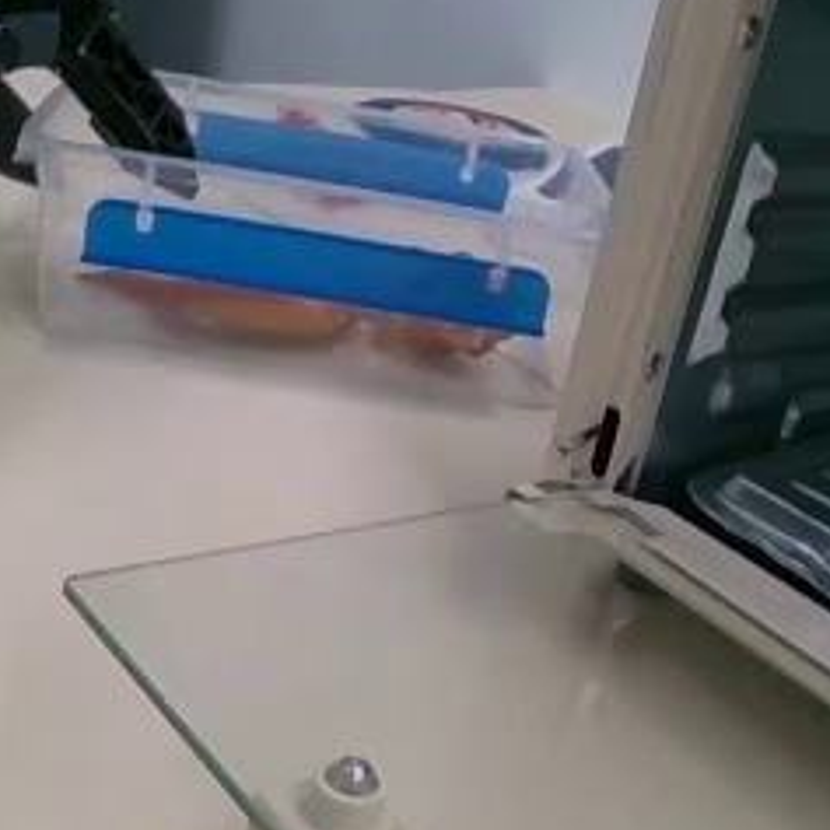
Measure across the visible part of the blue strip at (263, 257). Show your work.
Real span ≈ 14.8 cm
Edge pixels: (89, 229), (549, 305)
Apparent span = √((549 - 89)² + (305 - 229)²) = 466 px
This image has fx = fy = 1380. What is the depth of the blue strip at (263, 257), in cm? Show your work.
Distance = focal length · real span / apparent span = 1380 · 14.8 / 466 = 43.8 cm
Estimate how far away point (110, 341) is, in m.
0.460
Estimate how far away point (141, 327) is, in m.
0.463
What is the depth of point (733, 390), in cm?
35.7
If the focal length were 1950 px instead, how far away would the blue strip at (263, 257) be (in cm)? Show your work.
Distance = focal length · real span / apparent span = 1950 · 14.8 / 466 = 61.9 cm
